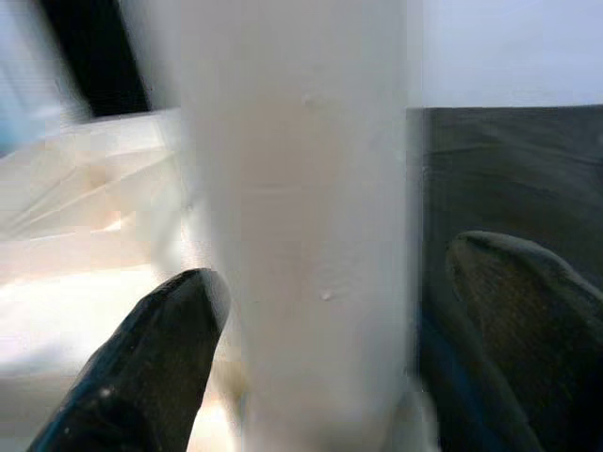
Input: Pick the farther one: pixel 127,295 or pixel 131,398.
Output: Looks like pixel 127,295.
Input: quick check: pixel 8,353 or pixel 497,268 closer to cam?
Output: It's pixel 497,268.
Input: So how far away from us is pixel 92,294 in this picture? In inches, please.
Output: Estimated at 9.4 in.
